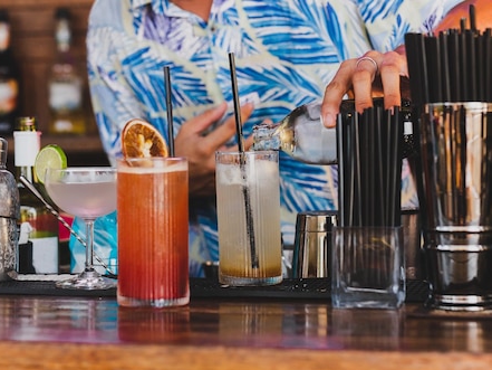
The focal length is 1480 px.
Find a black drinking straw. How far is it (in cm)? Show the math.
Pixel: (241, 158)
Edge pixels: (230, 53), (254, 267)
Size in the image = sqrt((254 - 230)^2 + (267 - 53)^2) = 215 px
True size ≈ 22.6 cm
Depth = focal length * true size / size in the image = 1480 * 22.6 / 215 = 155.6 cm
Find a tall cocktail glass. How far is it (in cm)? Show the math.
Pixel: (153, 231)
Edge pixels: (153, 158), (153, 306)
Size in the image = 306 - 158 = 148 px
True size ≈ 14.5 cm
Depth = focal length * true size / size in the image = 1480 * 14.5 / 148 = 145.0 cm
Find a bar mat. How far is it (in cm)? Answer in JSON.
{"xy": [196, 288], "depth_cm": 153.2}
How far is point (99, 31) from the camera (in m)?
2.284
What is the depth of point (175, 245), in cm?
144.3
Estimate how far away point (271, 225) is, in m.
1.558
